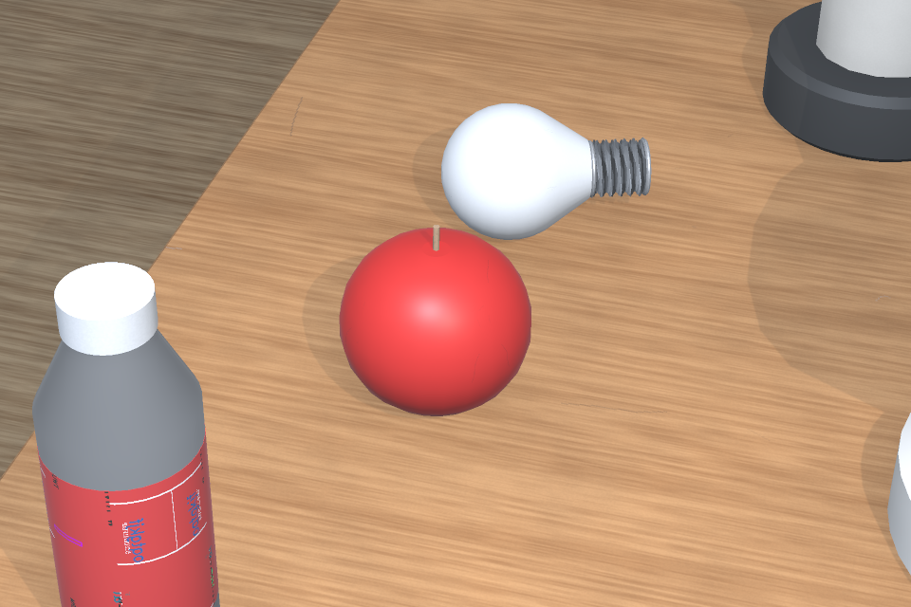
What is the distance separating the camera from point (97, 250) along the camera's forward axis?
2208 mm

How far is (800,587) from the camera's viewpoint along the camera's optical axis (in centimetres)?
69.1

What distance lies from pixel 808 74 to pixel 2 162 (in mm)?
1608

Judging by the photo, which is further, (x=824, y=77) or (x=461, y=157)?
(x=824, y=77)

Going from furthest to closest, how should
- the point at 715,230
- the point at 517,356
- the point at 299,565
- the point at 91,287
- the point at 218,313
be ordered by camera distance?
the point at 715,230 > the point at 218,313 > the point at 517,356 > the point at 299,565 > the point at 91,287

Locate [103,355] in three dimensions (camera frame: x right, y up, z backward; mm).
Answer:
(-105, -15, -585)

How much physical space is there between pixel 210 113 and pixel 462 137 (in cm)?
165.6

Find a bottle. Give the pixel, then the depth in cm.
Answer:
[123, 451], 59.4 cm

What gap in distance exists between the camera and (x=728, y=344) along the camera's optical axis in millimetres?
803

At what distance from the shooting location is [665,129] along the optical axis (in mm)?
939

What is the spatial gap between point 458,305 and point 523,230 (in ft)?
0.41

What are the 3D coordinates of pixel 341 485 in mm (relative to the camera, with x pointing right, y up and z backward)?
(-43, -68, -731)

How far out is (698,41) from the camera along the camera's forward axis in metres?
1.01

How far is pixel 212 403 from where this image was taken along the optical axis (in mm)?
769

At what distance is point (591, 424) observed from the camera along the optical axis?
761mm

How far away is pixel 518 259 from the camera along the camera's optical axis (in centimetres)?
85.0

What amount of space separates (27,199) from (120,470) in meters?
1.75

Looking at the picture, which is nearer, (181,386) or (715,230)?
(181,386)
